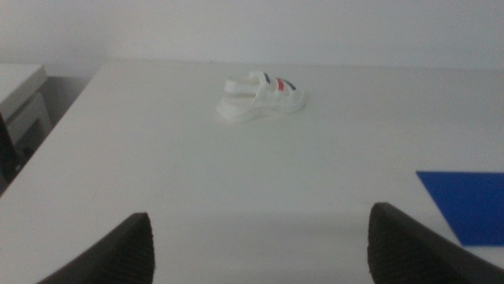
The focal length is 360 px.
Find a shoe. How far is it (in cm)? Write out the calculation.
Location: (261, 98)
Edges: (220, 101), (296, 87)
Size in pixels = sqrt((296 - 220)**2 + (101 - 87)**2) = 77 px
Actual size ~ 10.5 cm
Distance = focal length * actual size / size in pixels = 360 * 10.5 / 77 = 49.1 cm
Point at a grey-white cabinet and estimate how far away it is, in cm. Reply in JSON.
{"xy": [20, 106], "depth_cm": 53.6}
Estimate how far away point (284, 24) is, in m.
0.599
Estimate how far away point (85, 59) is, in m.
0.627
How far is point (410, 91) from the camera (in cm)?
53.6
